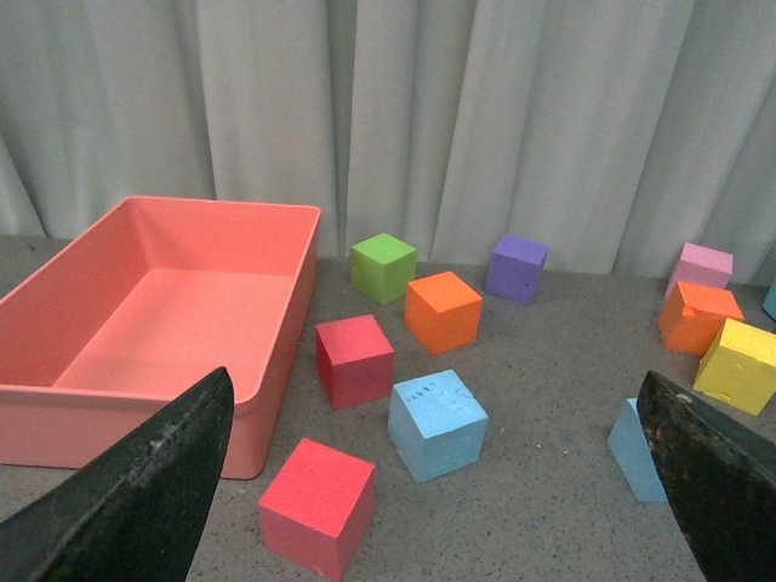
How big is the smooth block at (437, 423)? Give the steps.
Actual size: about 8.2 cm
Endpoints: (419, 377), (455, 469)
Size in the image = sqrt((455 - 419)^2 + (469 - 377)^2) = 99 px
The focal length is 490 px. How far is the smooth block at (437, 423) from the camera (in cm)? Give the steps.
Depth = focal length * actual size / size in the image = 490 * 8.2 / 99 = 40.6 cm
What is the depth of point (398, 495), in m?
0.391
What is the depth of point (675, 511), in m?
0.088
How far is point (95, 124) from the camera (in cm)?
63.8
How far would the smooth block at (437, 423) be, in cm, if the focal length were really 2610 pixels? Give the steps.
Depth = focal length * actual size / size in the image = 2610 * 8.2 / 99 = 216.2 cm
